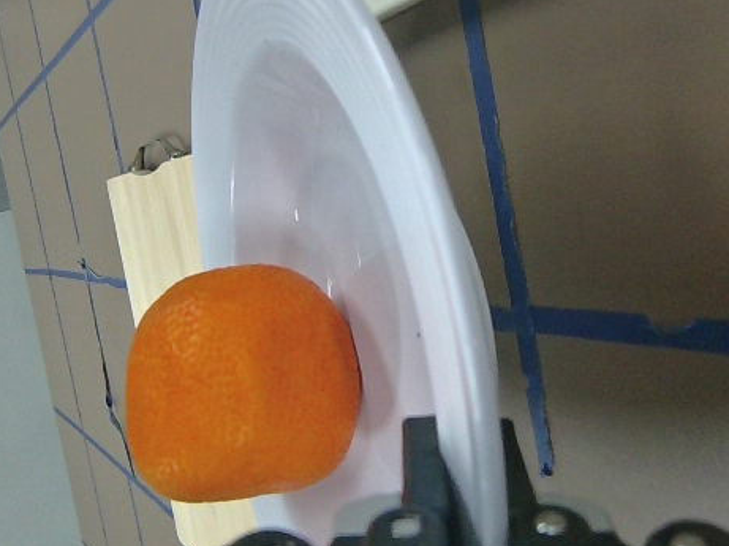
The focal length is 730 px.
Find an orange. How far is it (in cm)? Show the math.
Pixel: (244, 380)
Opposite edges: (127, 396), (358, 367)
Apparent span = sqrt((358 - 127)^2 + (396 - 367)^2) = 233 px
Actual span: about 6.7 cm
Depth = focal length * actual span / apparent span = 730 * 6.7 / 233 = 21.0 cm
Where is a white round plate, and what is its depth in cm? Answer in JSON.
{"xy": [321, 182], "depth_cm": 23.5}
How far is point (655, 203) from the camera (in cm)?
20.9
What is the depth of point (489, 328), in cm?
12.1
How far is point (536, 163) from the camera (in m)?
0.24
